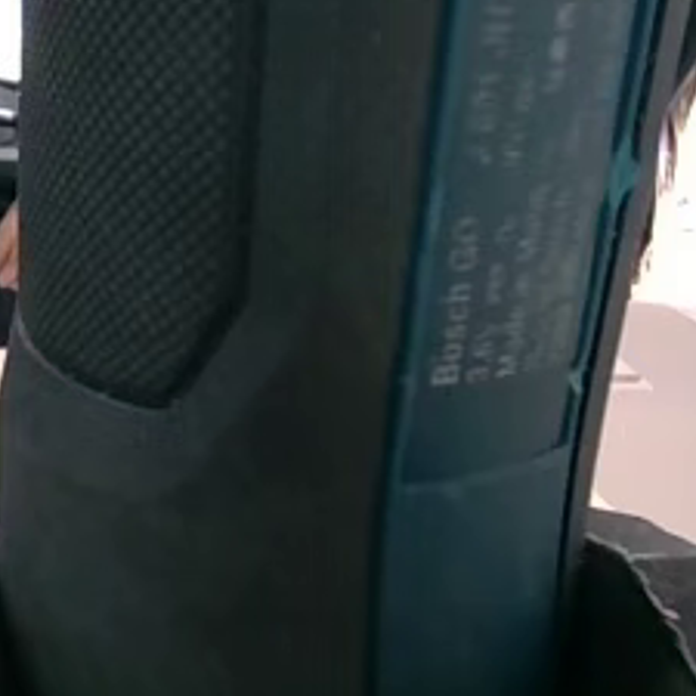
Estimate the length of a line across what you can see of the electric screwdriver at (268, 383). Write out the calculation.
Real size ≈ 3.3 cm
Opposite edges: (8, 374), (602, 395)
Size in the image = √((602 − 8)² + (395 − 374)²) = 594 px
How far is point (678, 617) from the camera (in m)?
0.068
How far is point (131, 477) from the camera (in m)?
0.063
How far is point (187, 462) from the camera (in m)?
0.062
